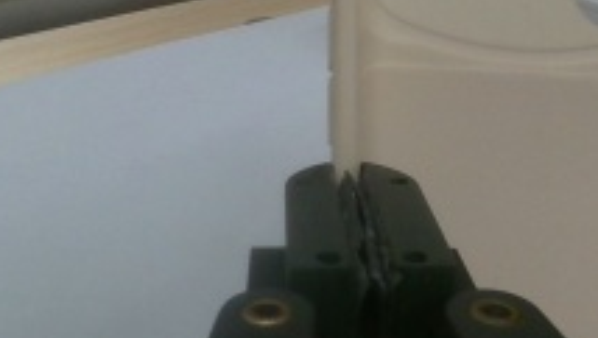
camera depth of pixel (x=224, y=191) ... 12.4 inches.
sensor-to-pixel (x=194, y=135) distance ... 13.8 inches.
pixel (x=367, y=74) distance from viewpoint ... 4.4 inches.
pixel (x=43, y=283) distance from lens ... 10.0 inches.
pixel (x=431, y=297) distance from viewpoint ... 2.6 inches.
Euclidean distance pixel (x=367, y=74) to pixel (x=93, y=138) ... 10.2 inches.
